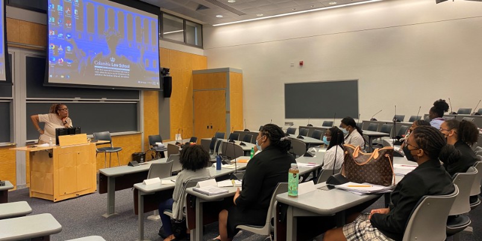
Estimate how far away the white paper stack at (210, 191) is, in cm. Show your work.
Edge pixels: (195, 191), (227, 189)
True span ≈ 27.4 cm
Span in pixels = √((227 − 195)² + (191 − 189)²) = 32 px
Focal length ≈ 330 px
Depth = focal length × true span / span in pixels = 330 × 27.4 / 32 = 282.6 cm
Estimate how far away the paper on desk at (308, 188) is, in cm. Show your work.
Edge pixels: (298, 191), (315, 185)
True span ≈ 13.7 cm
Span in pixels = √((315 − 298)² + (191 − 185)²) = 18 px
Depth = focal length × true span / span in pixels = 330 × 13.7 / 18 = 251.2 cm
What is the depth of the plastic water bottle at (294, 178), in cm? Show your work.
Edge pixels: (294, 163), (292, 196)
True span ≈ 23.0 cm
Span in pixels = √((294 − 292)² + (196 − 163)²) = 33 px
Depth = focal length × true span / span in pixels = 330 × 23.0 / 33 = 230.0 cm
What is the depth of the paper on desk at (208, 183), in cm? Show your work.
Edge pixels: (196, 184), (217, 183)
True span ≈ 18.8 cm
Span in pixels = √((217 − 196)² + (184 − 183)²) = 21 px
Depth = focal length × true span / span in pixels = 330 × 18.8 / 21 = 295.4 cm
